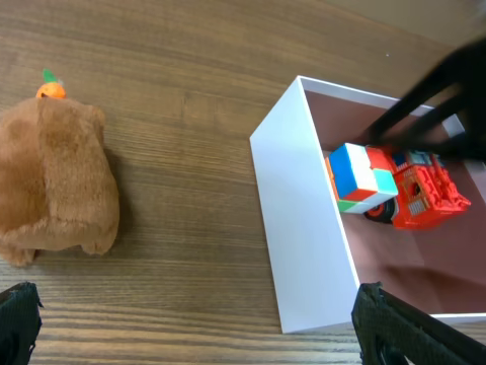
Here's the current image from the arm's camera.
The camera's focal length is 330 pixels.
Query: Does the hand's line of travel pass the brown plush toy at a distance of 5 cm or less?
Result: no
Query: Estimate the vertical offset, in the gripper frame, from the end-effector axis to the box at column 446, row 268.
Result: 13.6 cm down
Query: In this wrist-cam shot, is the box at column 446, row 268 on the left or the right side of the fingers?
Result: right
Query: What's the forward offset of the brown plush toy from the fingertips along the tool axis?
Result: 8.3 cm
